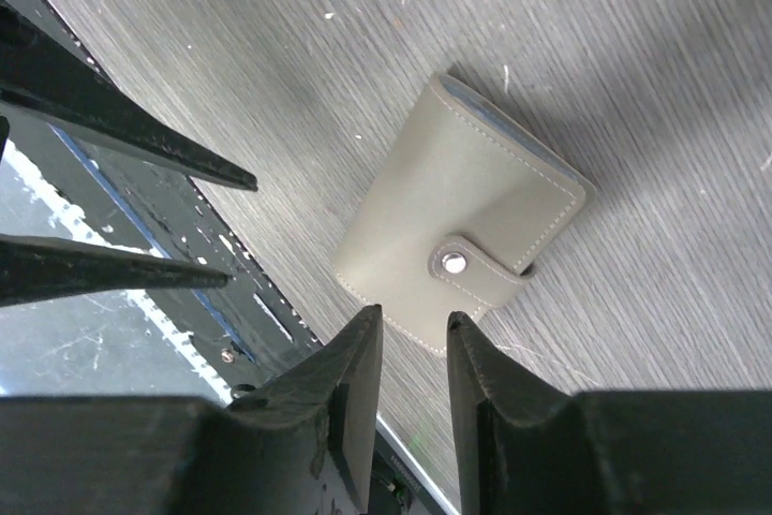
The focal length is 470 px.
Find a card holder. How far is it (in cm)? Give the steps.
Location: (476, 195)
Endpoints: (382, 169), (529, 281)
Size in the image = √((529 − 382)² + (281 − 169)²) = 185 px
Physical size ≈ 7.4 cm
Depth = focal length × physical size ÷ size in the image = 470 × 7.4 ÷ 185 = 18.8 cm
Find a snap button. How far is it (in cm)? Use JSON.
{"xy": [455, 263], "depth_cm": 18.4}
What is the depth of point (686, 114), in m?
0.159
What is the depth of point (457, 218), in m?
0.179
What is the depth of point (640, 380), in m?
0.218
